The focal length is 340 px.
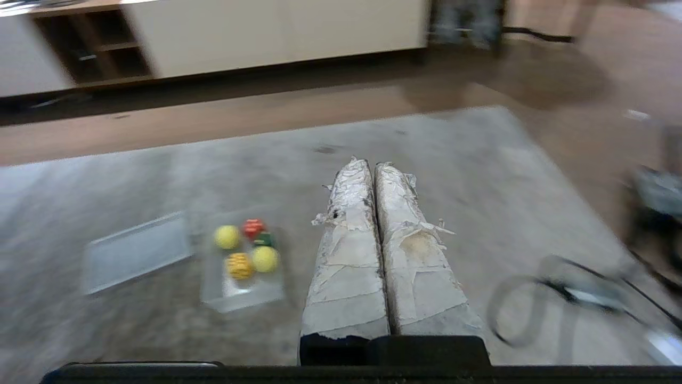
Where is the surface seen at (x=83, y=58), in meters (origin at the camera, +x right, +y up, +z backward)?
(-1.088, 0.581, -1.452)

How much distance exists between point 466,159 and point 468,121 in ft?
0.75

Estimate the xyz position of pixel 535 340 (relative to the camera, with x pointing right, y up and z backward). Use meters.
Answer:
(0.420, -0.311, -0.733)

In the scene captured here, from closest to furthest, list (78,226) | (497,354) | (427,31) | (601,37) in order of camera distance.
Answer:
(497,354) → (78,226) → (427,31) → (601,37)

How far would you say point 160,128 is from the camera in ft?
4.64

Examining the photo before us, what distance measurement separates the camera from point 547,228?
0.93 m

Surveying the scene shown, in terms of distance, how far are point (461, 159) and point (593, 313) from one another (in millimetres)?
569

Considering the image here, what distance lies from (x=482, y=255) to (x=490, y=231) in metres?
0.09

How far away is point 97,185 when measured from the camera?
1.18m

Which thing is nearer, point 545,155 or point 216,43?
point 545,155

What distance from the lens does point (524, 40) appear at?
1770mm

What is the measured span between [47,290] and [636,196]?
1642mm

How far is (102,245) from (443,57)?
161.9 centimetres

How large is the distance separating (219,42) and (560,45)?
164.4 cm

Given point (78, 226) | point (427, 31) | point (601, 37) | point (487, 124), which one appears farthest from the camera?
point (601, 37)

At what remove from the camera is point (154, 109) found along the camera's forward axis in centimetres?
152.5

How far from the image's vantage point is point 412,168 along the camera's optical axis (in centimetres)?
109.3

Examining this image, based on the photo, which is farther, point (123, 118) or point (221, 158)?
point (123, 118)

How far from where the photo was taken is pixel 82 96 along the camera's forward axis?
164.6 centimetres

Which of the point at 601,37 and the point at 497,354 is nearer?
the point at 497,354

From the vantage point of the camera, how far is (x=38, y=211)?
1.11 m

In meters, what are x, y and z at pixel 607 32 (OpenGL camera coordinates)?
(1.402, 0.856, -1.783)

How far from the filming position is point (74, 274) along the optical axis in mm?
927
